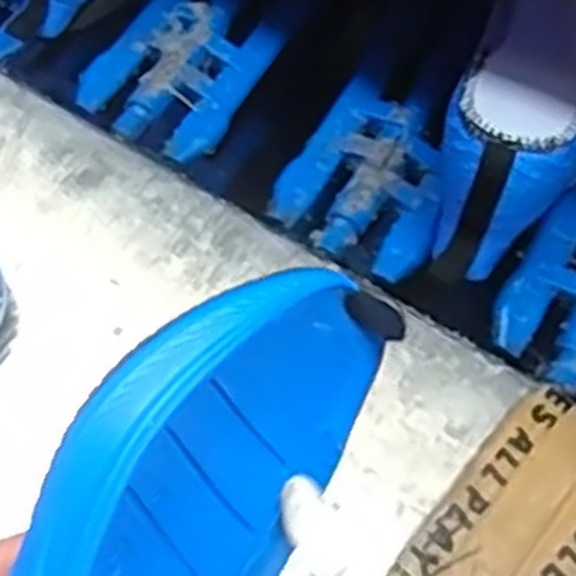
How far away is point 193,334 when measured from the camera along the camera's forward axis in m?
0.282

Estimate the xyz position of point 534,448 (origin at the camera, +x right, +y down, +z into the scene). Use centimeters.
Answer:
(11.5, 7.5, 50.1)

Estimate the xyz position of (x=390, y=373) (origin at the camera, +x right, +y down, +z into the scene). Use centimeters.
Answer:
(5.0, 4.2, 51.6)

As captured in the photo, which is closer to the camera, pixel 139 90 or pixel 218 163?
pixel 139 90

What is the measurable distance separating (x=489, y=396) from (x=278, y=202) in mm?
163

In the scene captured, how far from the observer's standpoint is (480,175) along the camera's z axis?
19.97 inches

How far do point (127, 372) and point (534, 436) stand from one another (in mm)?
281

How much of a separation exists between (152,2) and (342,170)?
0.174 metres

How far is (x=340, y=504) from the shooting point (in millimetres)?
481

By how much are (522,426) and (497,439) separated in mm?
14

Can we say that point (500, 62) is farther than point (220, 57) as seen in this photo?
No

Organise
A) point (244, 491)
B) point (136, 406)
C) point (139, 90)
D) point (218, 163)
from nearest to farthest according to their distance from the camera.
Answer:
point (136, 406)
point (244, 491)
point (139, 90)
point (218, 163)

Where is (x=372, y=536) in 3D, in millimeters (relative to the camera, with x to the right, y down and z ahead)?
(37, 114, 479)

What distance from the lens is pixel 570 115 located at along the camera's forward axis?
0.518 m

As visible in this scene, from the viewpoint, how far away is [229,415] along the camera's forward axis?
0.308 meters

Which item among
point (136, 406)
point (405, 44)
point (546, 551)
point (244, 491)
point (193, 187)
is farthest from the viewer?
point (405, 44)

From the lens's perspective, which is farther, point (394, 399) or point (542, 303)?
point (542, 303)

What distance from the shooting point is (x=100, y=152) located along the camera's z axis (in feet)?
1.770

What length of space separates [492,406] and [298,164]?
18.3 cm

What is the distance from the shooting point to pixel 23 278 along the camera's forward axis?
508mm

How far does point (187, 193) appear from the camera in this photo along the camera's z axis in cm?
53.5

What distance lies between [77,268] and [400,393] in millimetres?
180

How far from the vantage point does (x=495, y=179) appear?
1.656ft
